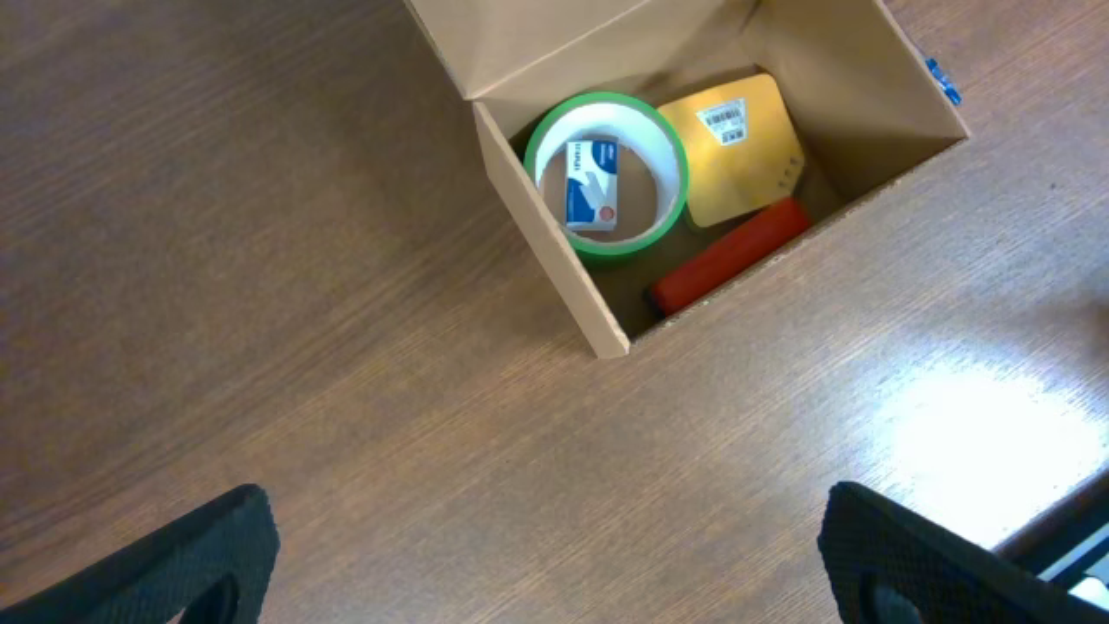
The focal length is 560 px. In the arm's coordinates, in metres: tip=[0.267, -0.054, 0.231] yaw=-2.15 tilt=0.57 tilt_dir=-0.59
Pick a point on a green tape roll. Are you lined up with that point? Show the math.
Green tape roll: at (602, 113)
Going straight down, the gripper lands at: (548, 415)
Offset right in the image ~ 0.027 m
Offset up in the image ~ 0.168 m
Image right, in the arm's axes = (cos(yaw), sin(yaw)) = (cos(-2.15), sin(-2.15)) = (-0.547, -0.837)
Image up, in the arm's axes = (-sin(yaw), cos(yaw)) = (0.837, -0.547)
Move = offset right * image right + offset up * image up = 0.027 * (-0.547, -0.837) + 0.168 * (0.837, -0.547) = (0.126, -0.114) m
Target = tip + move = (0.267, -0.054) + (0.126, -0.114) = (0.393, -0.168) m
Distance to move = sqrt(0.126**2 + (-0.114)**2) = 0.170 m
Lined up (within 0.02 m)? 0.170 >= 0.02, so no
